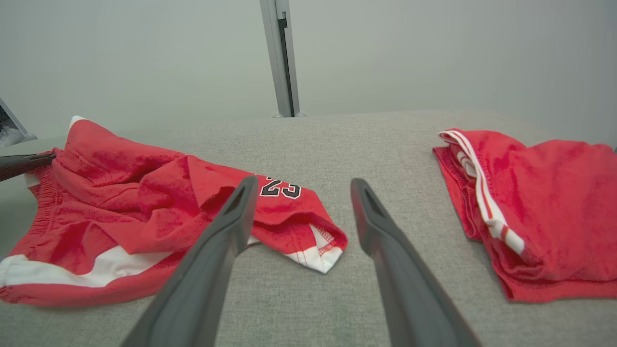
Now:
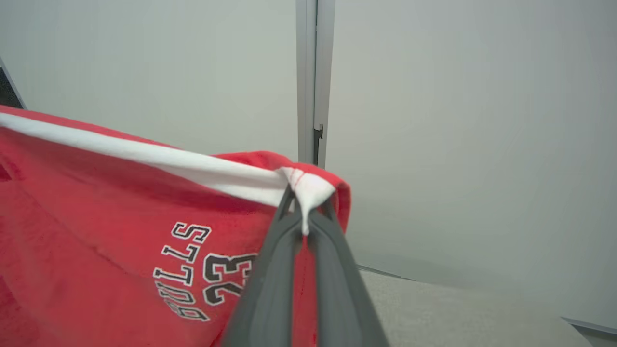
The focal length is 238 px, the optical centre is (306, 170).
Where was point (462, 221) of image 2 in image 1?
[428, 88]
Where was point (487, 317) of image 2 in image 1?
[452, 112]
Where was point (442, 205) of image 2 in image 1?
[409, 75]
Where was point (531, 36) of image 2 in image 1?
out of view
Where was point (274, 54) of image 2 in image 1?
out of view
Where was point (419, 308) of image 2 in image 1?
[396, 114]
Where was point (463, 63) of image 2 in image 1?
out of view
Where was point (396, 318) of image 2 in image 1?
[378, 120]
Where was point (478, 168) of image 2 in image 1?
[434, 27]
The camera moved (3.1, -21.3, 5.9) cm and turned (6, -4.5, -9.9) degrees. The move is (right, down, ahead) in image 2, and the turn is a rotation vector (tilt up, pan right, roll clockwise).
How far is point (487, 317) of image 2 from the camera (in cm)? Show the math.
Match in image 1: (452, 112)
Lens distortion: too large to triangulate
Depth by eye ≈ 31.2 cm
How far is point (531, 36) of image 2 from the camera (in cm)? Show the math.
Match in image 1: out of view, so can't triangulate
Depth by eye ≈ 35.9 cm
